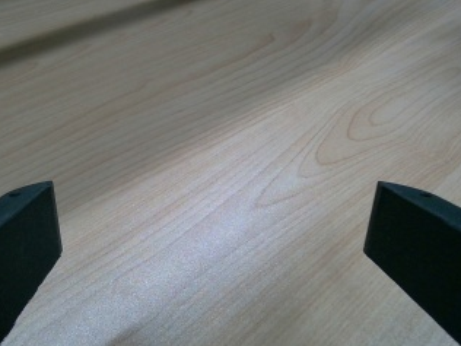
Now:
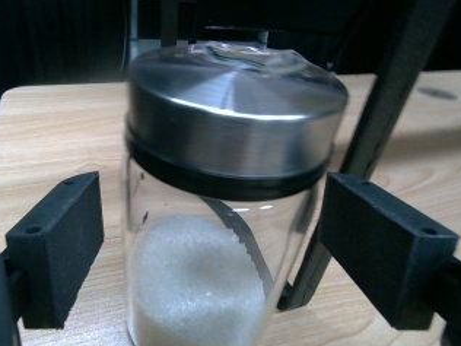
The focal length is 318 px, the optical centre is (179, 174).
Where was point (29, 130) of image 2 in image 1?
out of view
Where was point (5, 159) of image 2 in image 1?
out of view
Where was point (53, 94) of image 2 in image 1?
out of view
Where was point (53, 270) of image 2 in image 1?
on the gripper
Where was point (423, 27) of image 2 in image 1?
out of view
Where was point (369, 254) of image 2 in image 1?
on the gripper
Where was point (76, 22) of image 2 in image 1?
out of view
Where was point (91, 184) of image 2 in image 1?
on the gripper
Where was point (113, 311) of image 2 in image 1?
out of view
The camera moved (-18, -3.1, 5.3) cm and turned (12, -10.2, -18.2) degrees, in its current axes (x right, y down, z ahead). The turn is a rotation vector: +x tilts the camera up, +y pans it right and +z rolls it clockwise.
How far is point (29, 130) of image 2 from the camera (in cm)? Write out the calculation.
In image 1: out of view, so can't triangulate
Depth ≈ 28.7 cm
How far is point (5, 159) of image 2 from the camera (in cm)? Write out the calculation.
In image 1: out of view, so can't triangulate
Depth ≈ 24.1 cm
